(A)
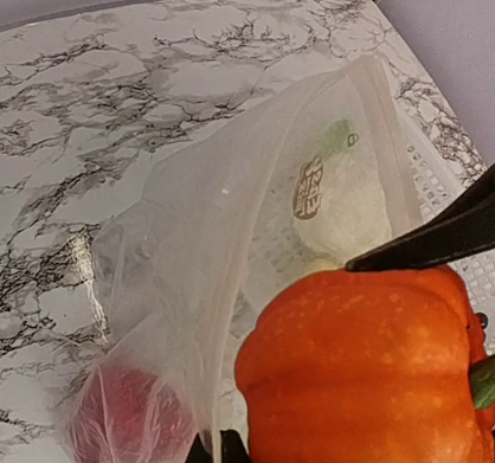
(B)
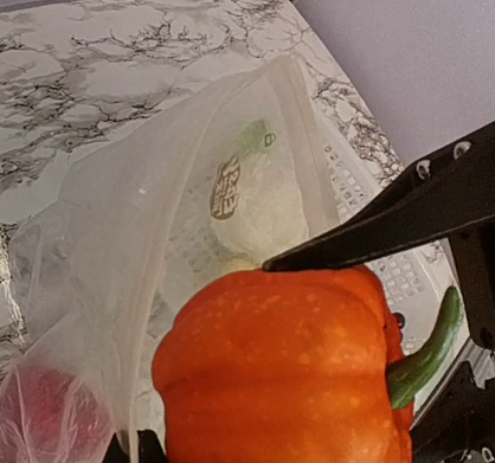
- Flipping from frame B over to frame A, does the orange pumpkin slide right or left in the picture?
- Right
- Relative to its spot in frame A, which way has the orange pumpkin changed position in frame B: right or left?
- Left
